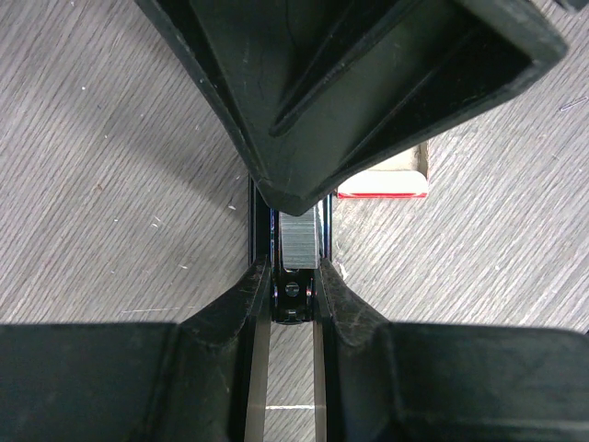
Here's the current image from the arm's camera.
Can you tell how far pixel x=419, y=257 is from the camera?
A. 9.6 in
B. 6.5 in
B
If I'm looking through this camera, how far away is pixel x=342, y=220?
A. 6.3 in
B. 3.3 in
A
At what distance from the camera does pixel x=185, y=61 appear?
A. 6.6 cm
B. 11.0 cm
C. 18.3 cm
A
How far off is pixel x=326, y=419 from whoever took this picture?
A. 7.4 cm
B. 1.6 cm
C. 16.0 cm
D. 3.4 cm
A
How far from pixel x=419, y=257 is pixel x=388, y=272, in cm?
1.5 cm
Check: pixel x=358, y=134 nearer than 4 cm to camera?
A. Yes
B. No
B
